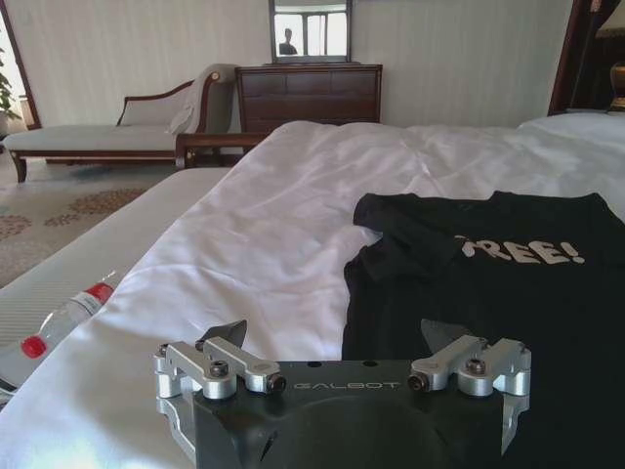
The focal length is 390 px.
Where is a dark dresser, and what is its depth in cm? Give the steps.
Position in the image: (326, 93)
Edge pixels: (239, 100), (379, 91)
Size in pixels = sqrt((379 - 239)**2 + (100 - 91)**2) = 140 px
True size ~ 113.0 cm
Depth = focal length * true size / size in pixels = 390 * 113.0 / 140 = 314.8 cm
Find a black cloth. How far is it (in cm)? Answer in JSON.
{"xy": [525, 269], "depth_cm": 49.4}
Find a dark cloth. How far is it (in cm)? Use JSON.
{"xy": [287, 49], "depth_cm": 334.8}
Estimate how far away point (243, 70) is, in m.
3.029
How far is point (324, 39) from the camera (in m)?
3.311
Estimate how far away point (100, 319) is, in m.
0.365
